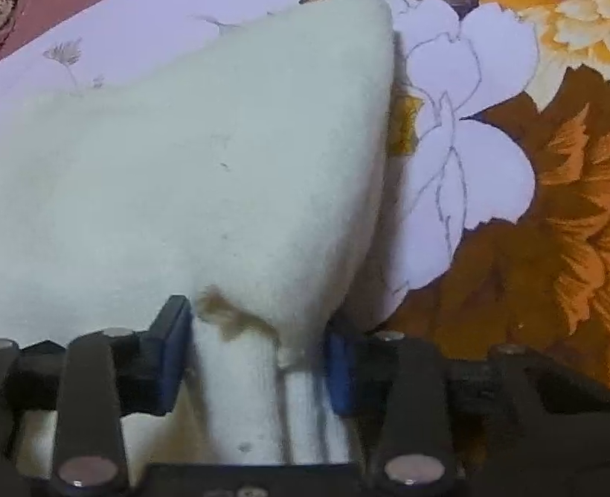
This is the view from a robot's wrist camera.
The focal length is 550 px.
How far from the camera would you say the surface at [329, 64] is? 0.181 m.
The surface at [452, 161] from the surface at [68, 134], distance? 0.159 m.
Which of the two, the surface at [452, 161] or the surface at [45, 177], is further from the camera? The surface at [45, 177].
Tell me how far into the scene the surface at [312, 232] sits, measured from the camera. 0.138 m.
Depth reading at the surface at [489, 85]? 0.185 m.
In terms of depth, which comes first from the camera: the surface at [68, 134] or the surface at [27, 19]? The surface at [68, 134].
